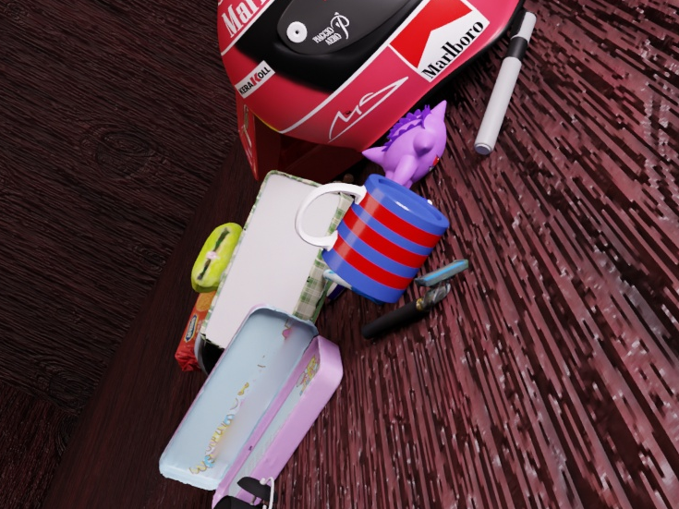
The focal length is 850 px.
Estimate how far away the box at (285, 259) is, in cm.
90.2
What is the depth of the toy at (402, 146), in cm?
77.8
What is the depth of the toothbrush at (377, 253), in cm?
80.3
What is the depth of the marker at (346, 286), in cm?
79.3
